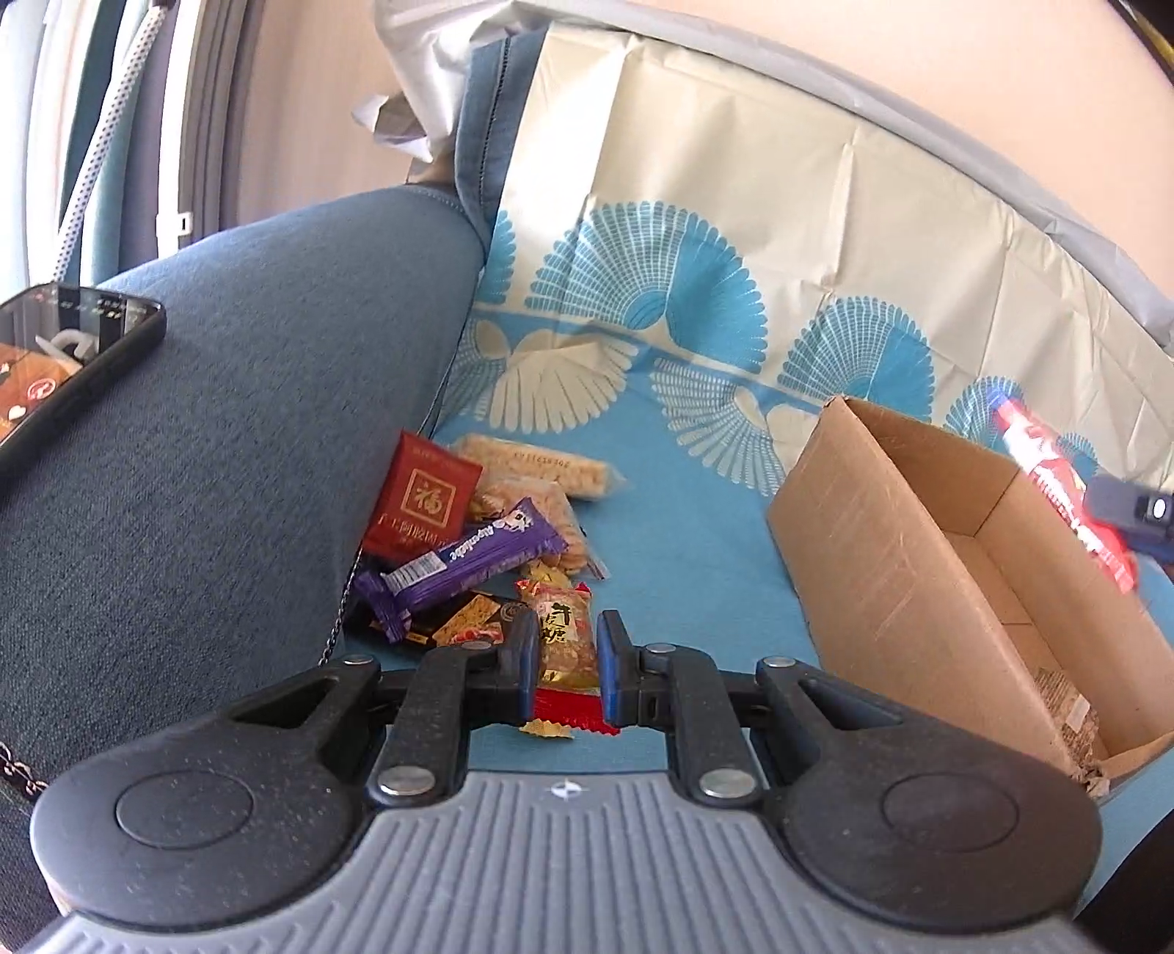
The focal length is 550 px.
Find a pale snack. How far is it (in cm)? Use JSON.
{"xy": [585, 478], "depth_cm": 39.4}
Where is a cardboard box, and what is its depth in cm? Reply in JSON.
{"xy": [939, 577], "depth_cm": 24.5}
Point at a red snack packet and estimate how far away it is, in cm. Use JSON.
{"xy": [425, 494], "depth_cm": 30.7}
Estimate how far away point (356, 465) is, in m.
0.231
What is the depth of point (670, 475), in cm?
48.6
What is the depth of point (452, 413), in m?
0.454
